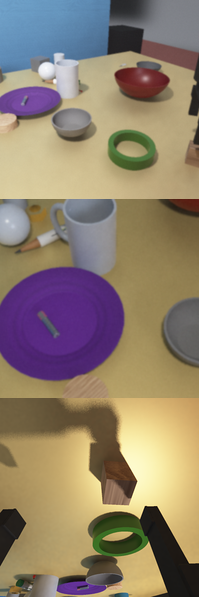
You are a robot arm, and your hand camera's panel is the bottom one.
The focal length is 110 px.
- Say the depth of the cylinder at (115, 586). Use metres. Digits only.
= 0.388
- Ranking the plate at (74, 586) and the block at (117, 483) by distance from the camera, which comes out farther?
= plate
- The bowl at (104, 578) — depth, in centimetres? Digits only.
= 32.2
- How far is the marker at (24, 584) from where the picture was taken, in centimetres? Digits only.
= 36.3
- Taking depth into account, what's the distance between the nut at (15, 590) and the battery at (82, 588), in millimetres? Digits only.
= 232
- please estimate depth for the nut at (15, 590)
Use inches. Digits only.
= 15.6
